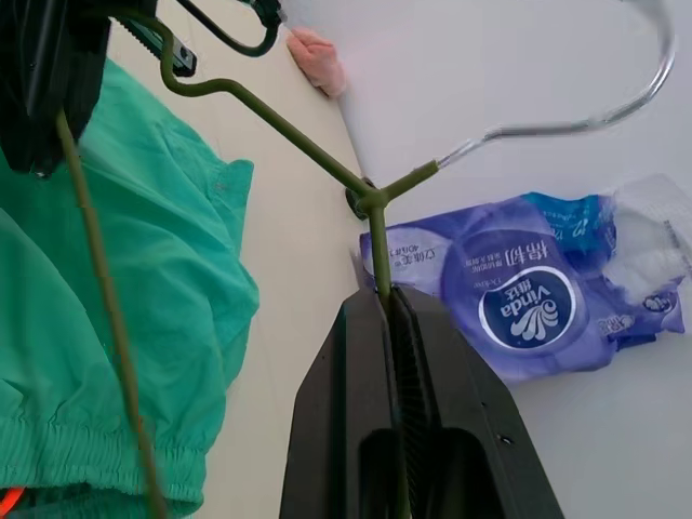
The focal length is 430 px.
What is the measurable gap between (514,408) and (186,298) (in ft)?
0.717

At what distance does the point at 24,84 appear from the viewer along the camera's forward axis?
131mm

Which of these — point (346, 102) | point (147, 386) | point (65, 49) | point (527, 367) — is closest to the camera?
point (65, 49)

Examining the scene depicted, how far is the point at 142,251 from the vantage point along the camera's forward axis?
246 millimetres

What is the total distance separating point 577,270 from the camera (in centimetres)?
57.1

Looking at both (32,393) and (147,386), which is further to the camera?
(147,386)

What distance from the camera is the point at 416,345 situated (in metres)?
0.074

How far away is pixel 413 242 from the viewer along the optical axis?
1.843 ft

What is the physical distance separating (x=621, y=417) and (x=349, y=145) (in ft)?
1.967

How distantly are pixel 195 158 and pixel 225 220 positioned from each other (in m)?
0.058

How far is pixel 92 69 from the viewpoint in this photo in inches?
6.16

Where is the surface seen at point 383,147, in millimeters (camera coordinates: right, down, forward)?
(74, -207, 775)

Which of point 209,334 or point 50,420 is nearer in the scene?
point 50,420

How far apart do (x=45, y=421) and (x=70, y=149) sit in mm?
108

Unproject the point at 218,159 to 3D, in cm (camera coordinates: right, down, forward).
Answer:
(-11.5, -9.5, 39.6)

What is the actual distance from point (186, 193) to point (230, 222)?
0.066 metres

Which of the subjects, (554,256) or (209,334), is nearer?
(209,334)

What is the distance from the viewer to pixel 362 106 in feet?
2.643

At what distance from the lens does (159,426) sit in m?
0.221

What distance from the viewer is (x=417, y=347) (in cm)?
7.4

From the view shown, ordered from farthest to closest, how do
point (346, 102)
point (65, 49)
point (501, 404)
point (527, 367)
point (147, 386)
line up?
point (346, 102)
point (527, 367)
point (147, 386)
point (65, 49)
point (501, 404)

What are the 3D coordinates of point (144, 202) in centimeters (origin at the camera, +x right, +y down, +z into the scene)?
(-12.2, -3.6, 26.0)

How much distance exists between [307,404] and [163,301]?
0.201m
